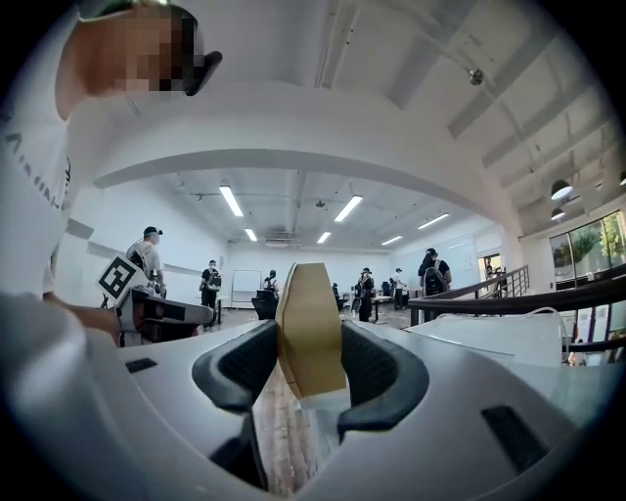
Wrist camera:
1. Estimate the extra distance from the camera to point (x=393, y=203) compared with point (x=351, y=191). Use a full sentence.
How much farther point (x=393, y=203) is than point (x=351, y=191) from the camera: 0.59 m.
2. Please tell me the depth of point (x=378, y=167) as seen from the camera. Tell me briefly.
The picture puts point (x=378, y=167) at a depth of 1.18 m.
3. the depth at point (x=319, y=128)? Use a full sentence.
Relative to the camera, point (x=319, y=128) sits at a depth of 1.13 m.
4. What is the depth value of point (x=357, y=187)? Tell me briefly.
In camera coordinates, point (x=357, y=187) has a depth of 3.80 m.
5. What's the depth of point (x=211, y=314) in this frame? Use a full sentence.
Relative to the camera, point (x=211, y=314) sits at a depth of 0.19 m.
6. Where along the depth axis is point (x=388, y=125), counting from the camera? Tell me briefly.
Point (x=388, y=125) sits 1.36 m from the camera.
